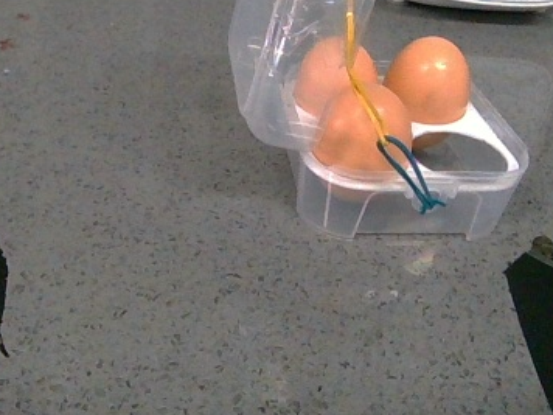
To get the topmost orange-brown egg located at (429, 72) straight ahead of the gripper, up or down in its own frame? down
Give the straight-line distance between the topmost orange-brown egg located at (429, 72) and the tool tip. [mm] around 215 mm
